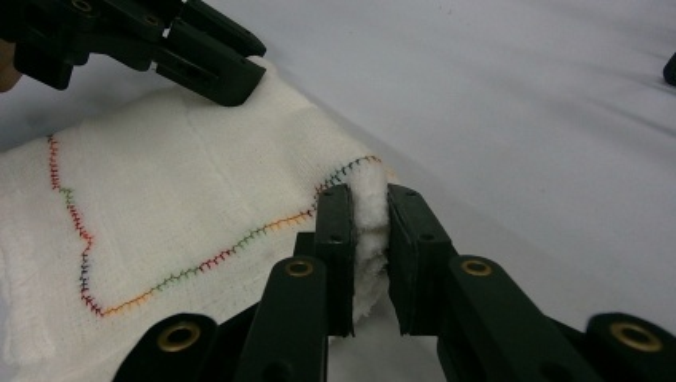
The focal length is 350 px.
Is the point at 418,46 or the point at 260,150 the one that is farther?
the point at 418,46

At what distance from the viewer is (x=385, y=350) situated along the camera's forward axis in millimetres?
111

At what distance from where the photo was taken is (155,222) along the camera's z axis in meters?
0.138

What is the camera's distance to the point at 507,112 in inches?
5.94

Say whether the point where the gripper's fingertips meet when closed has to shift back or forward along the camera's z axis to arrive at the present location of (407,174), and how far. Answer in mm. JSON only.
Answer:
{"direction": "forward", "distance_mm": 31}

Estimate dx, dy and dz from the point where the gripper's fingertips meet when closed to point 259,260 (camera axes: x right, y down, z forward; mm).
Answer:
(-35, 17, 2)

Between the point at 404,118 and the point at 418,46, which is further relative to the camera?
the point at 418,46

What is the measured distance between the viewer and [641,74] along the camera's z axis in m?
0.150

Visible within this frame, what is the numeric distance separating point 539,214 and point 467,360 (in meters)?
0.084

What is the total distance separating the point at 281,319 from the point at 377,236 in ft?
0.142

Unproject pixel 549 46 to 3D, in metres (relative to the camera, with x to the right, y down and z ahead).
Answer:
(0.103, -0.070, 0.166)

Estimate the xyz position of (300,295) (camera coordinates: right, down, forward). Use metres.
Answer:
(-0.006, 0.018, 0.061)

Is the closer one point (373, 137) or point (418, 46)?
point (373, 137)

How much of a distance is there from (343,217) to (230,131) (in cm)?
10.0

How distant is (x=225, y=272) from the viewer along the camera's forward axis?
11.4 centimetres

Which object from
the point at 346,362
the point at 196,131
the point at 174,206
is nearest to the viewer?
the point at 346,362

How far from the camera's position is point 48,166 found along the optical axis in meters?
0.164

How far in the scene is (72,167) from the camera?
16.4 centimetres

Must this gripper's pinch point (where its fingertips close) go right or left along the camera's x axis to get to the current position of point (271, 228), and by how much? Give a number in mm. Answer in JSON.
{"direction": "left", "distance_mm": 32}

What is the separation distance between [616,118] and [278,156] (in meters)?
0.140

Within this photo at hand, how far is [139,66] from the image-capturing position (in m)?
0.139

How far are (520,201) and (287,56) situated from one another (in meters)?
0.140

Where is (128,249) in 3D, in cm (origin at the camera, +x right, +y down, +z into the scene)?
(-7.8, 2.2, 12.9)

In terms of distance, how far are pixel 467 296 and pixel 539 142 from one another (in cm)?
10.8

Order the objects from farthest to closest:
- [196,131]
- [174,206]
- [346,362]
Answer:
[196,131], [174,206], [346,362]

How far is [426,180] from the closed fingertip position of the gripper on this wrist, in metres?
0.040

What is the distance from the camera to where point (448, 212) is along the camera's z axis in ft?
0.432
